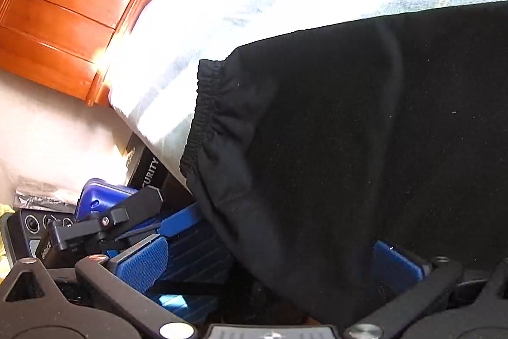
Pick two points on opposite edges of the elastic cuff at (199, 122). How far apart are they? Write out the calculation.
True size ≈ 10.3 cm
Edge pixels: (190, 171), (211, 61)
Apparent size = √((211 − 190)² + (171 − 61)²) = 112 px
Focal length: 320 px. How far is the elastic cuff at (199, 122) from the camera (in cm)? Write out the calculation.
Depth = focal length × true size / apparent size = 320 × 10.3 / 112 = 29.4 cm
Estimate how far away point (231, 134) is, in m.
0.29
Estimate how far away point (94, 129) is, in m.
1.03
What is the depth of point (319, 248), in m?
0.20
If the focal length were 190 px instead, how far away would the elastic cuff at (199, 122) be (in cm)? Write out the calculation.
Depth = focal length × true size / apparent size = 190 × 10.3 / 112 = 17.5 cm
